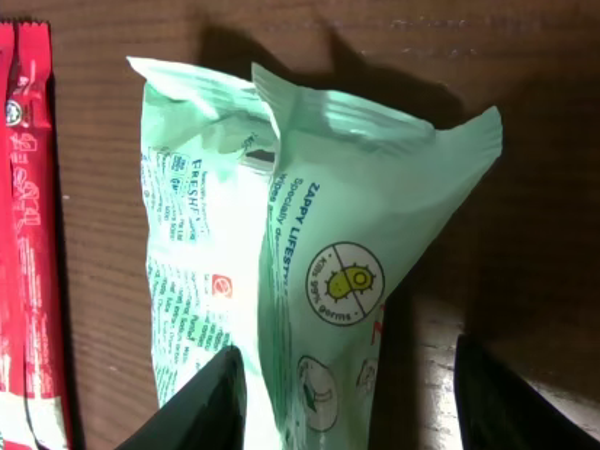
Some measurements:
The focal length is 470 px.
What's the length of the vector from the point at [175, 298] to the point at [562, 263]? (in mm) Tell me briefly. I'd say 89 millimetres.
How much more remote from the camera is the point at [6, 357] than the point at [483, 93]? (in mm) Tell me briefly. Looks like 82 millimetres.
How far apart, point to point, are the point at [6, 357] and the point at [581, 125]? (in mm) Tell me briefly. ~188 millimetres
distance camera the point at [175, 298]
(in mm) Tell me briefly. Maybe 121 millimetres.
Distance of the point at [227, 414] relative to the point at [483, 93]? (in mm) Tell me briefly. ~76 millimetres
